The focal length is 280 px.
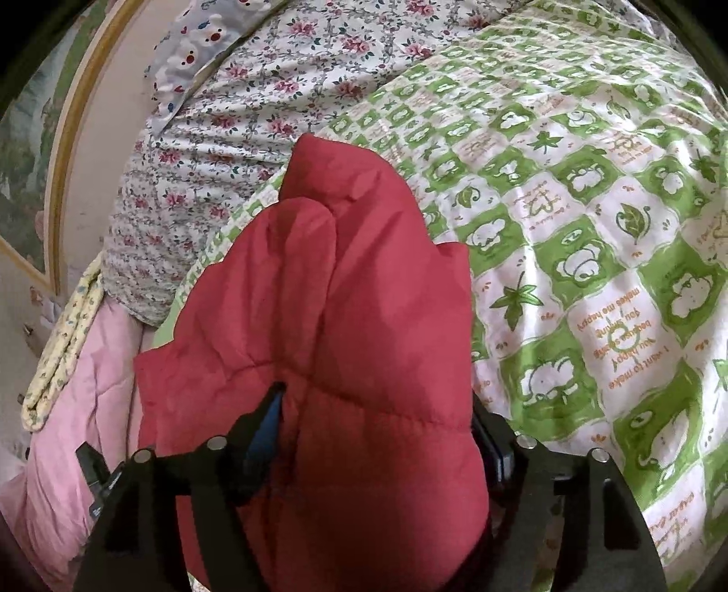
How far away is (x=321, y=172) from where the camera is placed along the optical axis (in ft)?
0.438

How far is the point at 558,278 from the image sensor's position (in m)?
0.109

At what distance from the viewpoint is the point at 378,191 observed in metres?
0.119

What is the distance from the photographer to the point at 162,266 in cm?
60.4

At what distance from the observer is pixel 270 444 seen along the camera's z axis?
8.6 centimetres

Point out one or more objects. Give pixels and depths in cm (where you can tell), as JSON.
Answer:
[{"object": "quilt", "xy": [592, 205], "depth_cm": 10.5}, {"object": "pink blanket", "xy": [78, 410]}]

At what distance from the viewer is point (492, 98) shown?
21.1 cm

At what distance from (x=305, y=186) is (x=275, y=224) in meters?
0.027

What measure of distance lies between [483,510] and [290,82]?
58.0cm

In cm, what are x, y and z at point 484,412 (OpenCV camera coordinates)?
(4.0, 3.5, 8.6)

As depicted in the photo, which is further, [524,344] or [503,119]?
[503,119]

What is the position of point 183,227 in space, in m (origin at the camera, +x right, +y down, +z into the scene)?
(-0.436, -0.198, 0.530)

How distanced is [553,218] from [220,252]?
24.51 inches

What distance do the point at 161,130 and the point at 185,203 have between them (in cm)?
18.3

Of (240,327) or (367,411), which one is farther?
(240,327)

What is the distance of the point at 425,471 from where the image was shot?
64 millimetres

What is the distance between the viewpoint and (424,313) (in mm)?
87
